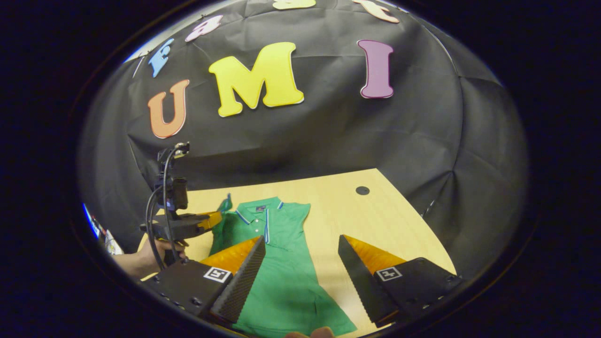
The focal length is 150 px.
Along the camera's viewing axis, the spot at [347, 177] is 63 centimeters out.
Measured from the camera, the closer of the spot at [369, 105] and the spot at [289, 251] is the spot at [289, 251].
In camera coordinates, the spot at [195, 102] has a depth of 44 centimeters.
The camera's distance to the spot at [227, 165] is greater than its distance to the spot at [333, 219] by 19 centimeters.
